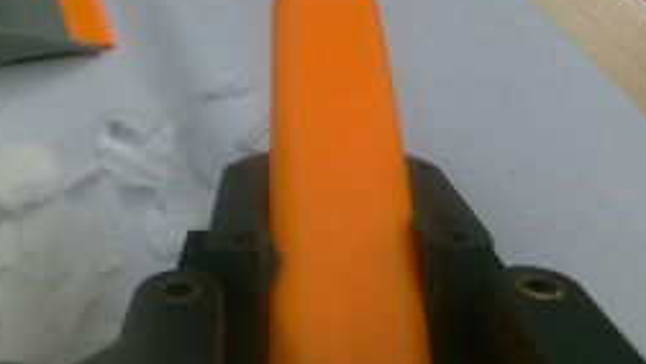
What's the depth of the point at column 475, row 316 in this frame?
7.7 cm
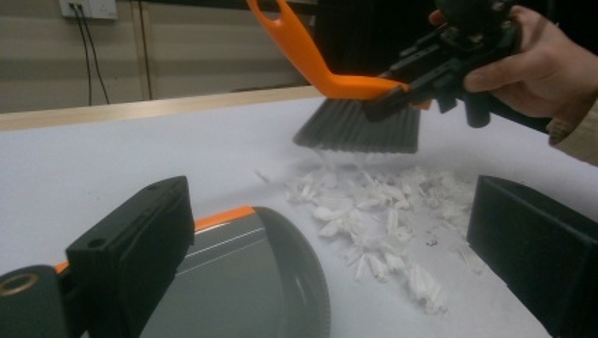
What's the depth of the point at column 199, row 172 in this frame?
29.0 cm
